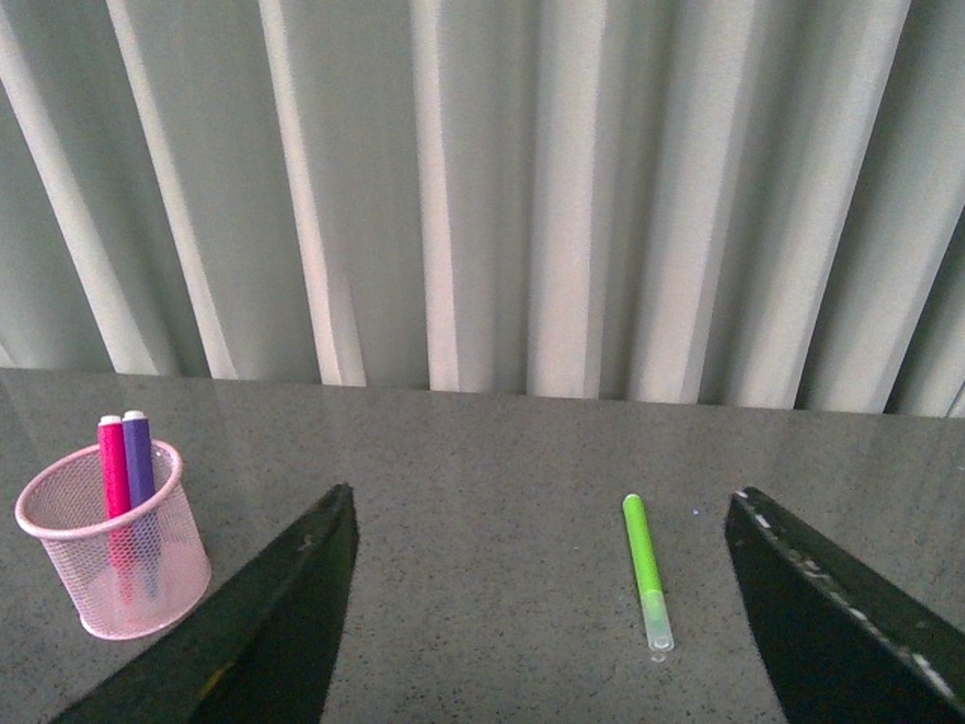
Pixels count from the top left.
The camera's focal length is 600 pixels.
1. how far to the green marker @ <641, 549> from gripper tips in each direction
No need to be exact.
right: 11 cm / down: 26 cm / forward: 24 cm
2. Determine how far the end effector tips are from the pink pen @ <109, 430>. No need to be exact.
37 cm
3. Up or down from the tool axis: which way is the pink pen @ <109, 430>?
down
